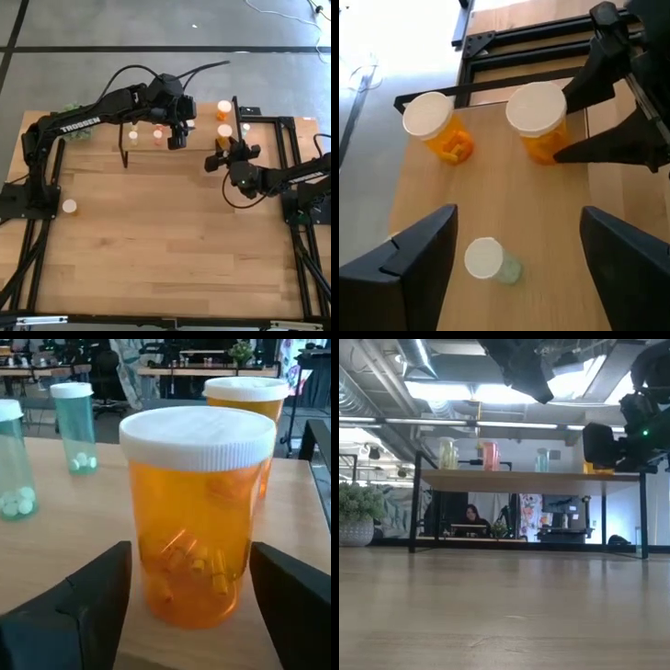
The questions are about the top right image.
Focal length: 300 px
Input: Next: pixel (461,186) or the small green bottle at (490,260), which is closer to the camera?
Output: small green bottle at (490,260)
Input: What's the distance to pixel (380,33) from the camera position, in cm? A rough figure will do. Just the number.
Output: 217
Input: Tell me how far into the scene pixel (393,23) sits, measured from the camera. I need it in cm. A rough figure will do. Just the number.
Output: 218
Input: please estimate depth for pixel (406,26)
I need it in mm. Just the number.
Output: 2102
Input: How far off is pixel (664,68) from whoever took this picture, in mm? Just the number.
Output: 215
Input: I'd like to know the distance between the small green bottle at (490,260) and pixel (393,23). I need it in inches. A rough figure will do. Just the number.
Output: 95
